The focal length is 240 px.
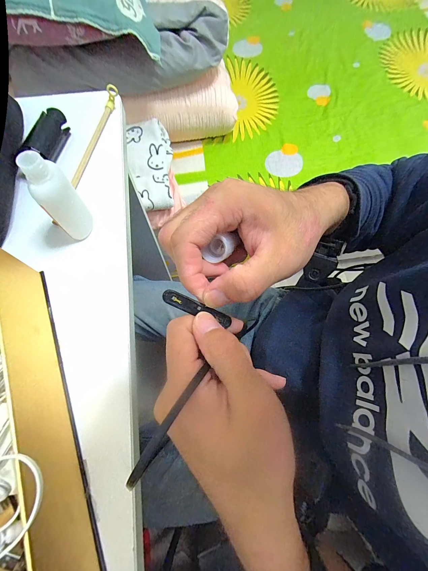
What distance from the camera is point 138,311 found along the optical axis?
50.3cm

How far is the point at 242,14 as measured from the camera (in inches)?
43.03

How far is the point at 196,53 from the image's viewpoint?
0.569 meters

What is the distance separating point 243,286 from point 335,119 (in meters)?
0.950

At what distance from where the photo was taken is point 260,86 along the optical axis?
0.882 m

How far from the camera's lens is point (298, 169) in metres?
0.751

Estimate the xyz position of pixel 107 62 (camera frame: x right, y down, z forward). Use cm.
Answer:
(-23.1, -48.4, 53.1)

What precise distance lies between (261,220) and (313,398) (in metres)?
0.278

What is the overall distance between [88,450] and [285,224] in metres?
0.217

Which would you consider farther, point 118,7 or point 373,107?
point 373,107

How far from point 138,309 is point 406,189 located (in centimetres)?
46.2

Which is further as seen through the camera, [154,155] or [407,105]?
[407,105]

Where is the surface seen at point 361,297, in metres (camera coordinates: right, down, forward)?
(0.169, 0.014, 0.281)

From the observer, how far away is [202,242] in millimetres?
155

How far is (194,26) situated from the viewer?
0.557m

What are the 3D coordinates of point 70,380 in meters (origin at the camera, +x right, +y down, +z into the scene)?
(-0.116, 0.077, 0.197)

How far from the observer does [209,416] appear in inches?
5.16

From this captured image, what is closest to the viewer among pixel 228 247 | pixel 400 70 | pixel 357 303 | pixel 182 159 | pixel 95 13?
pixel 228 247

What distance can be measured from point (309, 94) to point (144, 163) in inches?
25.90

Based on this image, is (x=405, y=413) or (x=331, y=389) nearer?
(x=405, y=413)

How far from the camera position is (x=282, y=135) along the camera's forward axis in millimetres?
775

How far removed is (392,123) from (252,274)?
101.6cm

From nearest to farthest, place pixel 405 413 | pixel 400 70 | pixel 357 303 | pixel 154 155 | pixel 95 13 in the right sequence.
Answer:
pixel 405 413
pixel 357 303
pixel 95 13
pixel 154 155
pixel 400 70
